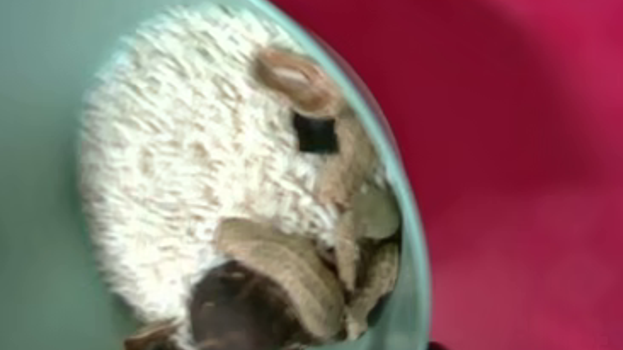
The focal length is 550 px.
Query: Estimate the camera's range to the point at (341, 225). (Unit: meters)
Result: Around 0.123 meters
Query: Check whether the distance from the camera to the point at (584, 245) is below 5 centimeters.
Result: No
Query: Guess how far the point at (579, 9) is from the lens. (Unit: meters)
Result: Around 0.109 meters
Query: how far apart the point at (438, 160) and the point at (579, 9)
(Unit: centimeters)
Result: Around 4.2 centimeters
